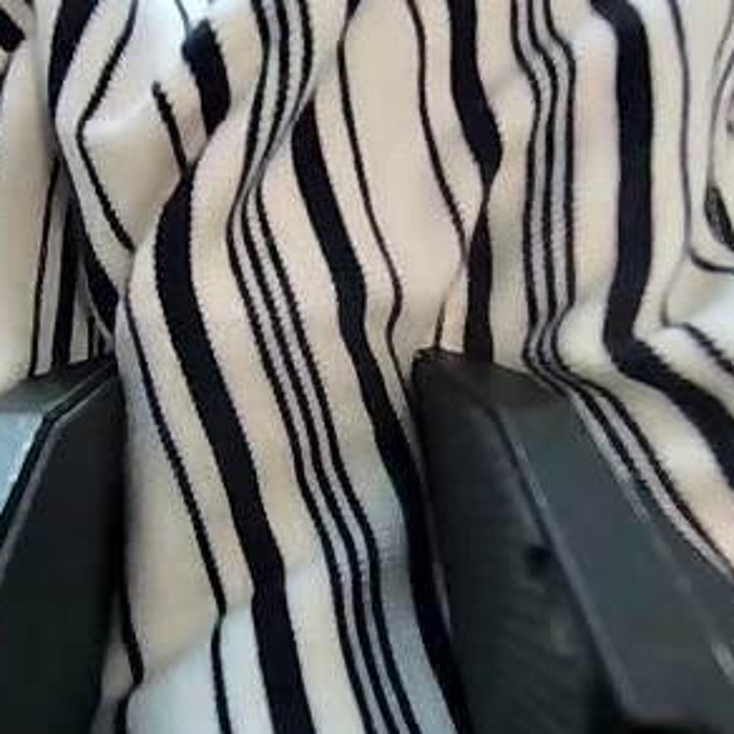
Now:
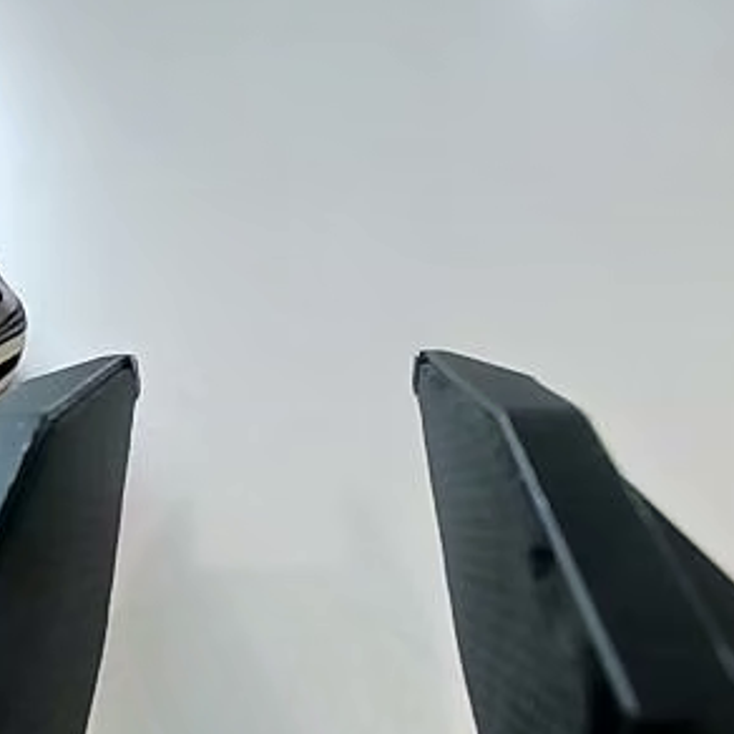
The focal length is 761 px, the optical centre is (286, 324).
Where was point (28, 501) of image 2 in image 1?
on the gripper
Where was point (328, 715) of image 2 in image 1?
out of view
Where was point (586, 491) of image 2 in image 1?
on the gripper
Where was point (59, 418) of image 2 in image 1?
on the gripper
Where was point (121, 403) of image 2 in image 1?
on the gripper
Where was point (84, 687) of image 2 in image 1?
on the gripper
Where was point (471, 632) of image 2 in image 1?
on the gripper
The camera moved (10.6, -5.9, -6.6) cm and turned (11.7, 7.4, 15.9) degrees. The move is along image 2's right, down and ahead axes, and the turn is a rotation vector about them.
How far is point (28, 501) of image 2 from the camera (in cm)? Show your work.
In image 1: it moves with the camera, so can't triangulate
Depth ≈ 6.8 cm
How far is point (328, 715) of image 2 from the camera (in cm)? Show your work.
In image 1: out of view, so can't triangulate
Depth ≈ 14.8 cm
